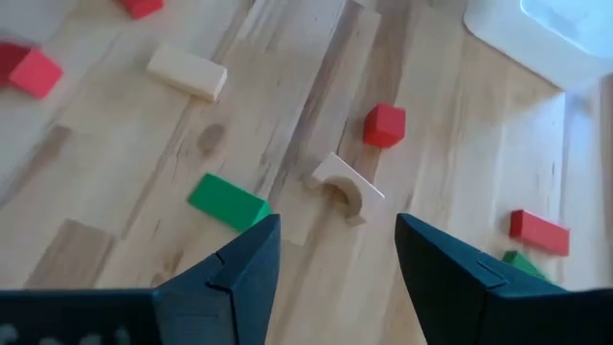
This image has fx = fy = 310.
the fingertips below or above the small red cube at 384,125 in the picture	below
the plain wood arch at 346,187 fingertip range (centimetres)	17
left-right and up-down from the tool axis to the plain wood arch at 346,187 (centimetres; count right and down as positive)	[2, 5]
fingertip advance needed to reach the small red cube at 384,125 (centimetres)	19
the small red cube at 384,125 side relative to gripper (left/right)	right
